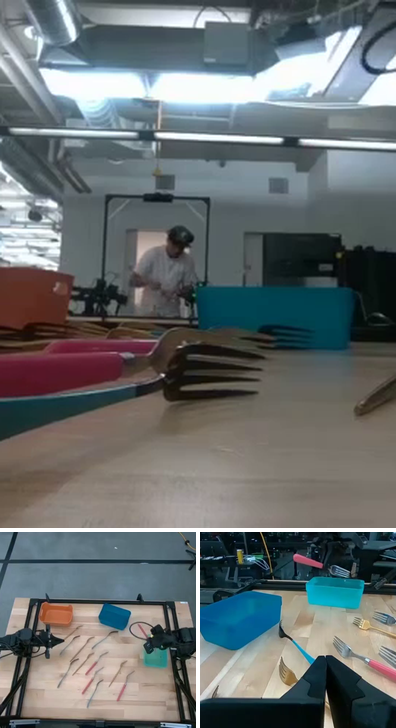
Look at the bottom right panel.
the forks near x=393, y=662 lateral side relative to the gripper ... right
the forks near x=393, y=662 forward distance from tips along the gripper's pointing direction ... 7.3 in
